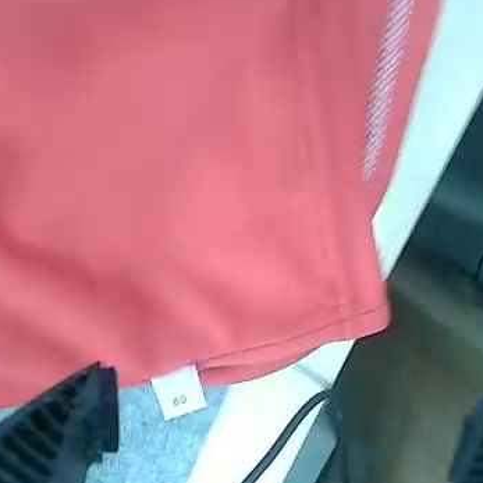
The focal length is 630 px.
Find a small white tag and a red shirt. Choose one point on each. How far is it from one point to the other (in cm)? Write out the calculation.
Small white tag: at (177, 390), depth ≈ 23.6 cm
Red shirt: at (95, 151), depth ≈ 21.0 cm
Offset in the image plane ≈ 8.8 cm
Depth offset = 23.6 - 21.0 = 2.6 cm
Distance = sqrt(offset in the image plane^2 + depth offset^2) = sqrt(8.8^2 + 2.6^2) = 9.2 cm
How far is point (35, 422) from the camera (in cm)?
11.2
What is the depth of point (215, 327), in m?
0.224
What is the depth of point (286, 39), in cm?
20.1
